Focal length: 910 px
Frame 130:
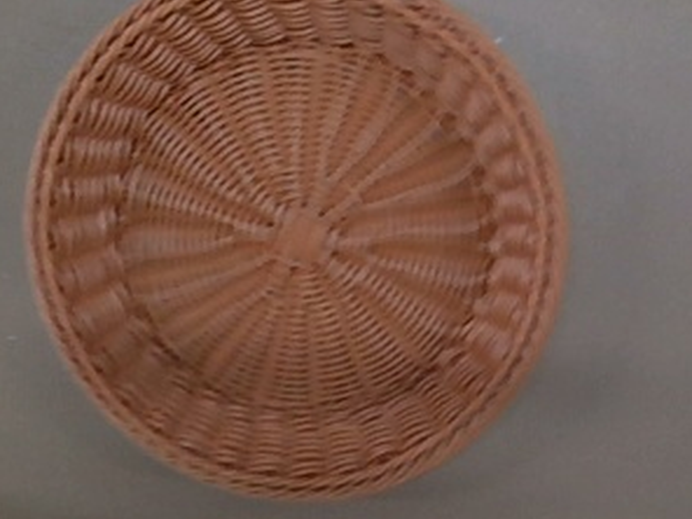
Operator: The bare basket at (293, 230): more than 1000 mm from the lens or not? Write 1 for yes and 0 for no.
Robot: 0
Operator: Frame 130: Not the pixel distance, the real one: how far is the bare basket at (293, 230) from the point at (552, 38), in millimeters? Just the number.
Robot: 186
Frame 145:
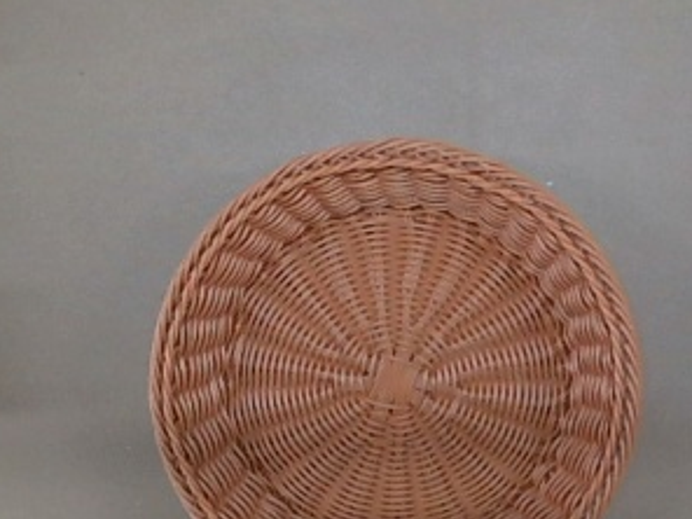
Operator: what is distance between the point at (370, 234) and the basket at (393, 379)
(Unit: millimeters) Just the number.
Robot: 93
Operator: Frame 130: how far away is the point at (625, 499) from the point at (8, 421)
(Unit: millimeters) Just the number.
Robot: 398
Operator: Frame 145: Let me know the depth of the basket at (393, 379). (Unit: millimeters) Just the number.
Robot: 575
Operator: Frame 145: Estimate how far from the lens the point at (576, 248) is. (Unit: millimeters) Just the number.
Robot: 520
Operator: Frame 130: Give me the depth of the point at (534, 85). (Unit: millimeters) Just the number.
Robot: 538
